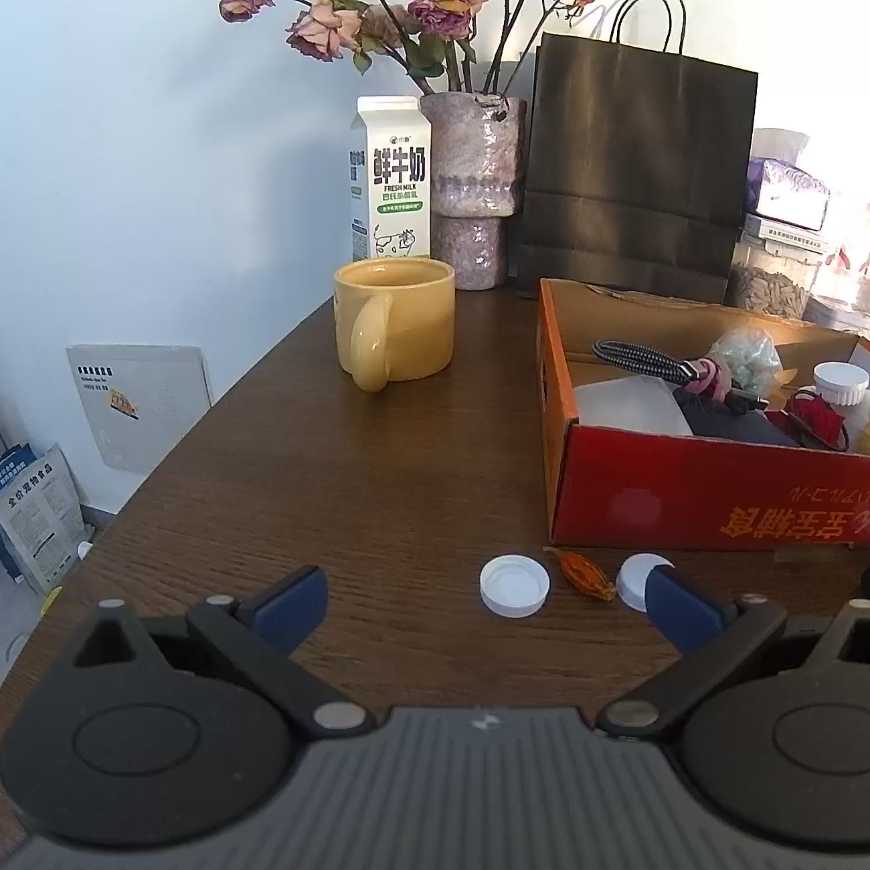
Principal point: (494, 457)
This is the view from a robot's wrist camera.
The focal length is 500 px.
how far is the yellow mug from the camera along each axis (x right, y down, z forward)? give three numbers in metres.
(-0.066, -0.100, 0.334)
